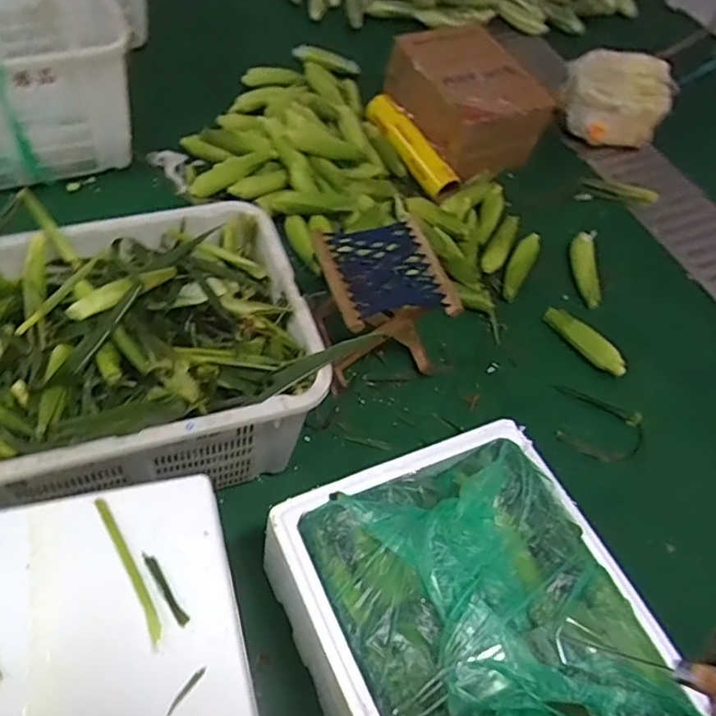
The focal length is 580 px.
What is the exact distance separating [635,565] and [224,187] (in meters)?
1.381

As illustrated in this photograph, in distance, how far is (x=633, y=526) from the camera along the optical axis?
1.350 m

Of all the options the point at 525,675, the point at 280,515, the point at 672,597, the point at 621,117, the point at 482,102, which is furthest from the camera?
the point at 621,117

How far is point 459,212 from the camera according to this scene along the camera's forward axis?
177.8 cm

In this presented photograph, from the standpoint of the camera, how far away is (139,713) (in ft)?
2.042

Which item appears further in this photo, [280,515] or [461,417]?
[461,417]

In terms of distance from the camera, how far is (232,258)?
1.128 meters

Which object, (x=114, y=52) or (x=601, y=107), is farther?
(x=601, y=107)

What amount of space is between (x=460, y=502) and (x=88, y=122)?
4.477 ft

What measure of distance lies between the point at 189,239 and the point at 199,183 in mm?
613

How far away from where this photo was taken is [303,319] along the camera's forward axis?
1007mm

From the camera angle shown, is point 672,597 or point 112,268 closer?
point 112,268

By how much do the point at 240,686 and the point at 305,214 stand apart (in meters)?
1.235

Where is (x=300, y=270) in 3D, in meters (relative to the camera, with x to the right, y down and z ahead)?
(-0.161, -0.226, 1.561)

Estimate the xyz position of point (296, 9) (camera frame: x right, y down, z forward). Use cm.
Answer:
(-26.5, -136.8, 244.2)

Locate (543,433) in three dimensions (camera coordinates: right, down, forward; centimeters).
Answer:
(42.1, 18.1, 142.4)

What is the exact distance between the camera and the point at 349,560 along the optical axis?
0.811m

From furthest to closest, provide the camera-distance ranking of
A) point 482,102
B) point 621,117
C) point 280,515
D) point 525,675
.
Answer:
point 621,117
point 482,102
point 280,515
point 525,675

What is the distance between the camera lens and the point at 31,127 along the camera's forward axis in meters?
1.438

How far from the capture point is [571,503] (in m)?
0.945

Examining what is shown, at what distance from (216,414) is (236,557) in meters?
0.345

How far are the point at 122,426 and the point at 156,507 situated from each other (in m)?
0.142

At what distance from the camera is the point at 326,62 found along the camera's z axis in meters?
2.068
